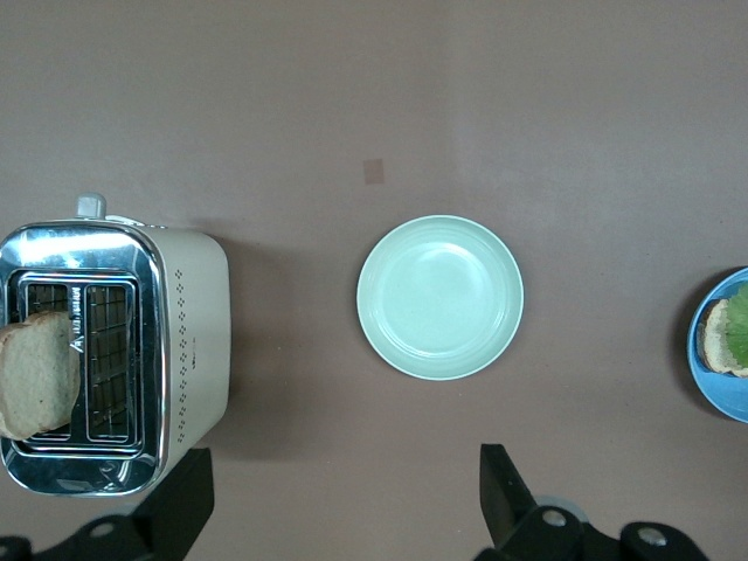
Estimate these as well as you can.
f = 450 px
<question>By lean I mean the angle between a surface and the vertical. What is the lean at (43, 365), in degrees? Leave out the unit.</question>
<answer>28</answer>
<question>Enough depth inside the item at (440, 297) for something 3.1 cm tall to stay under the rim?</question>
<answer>No</answer>
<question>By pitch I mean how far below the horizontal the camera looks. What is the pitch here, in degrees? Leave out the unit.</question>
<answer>87</answer>
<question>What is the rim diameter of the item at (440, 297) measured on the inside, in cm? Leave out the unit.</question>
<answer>18.3</answer>
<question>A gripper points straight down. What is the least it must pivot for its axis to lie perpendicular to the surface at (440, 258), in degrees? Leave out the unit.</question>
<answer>5</answer>
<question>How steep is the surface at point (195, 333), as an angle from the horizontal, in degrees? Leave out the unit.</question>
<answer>90</answer>
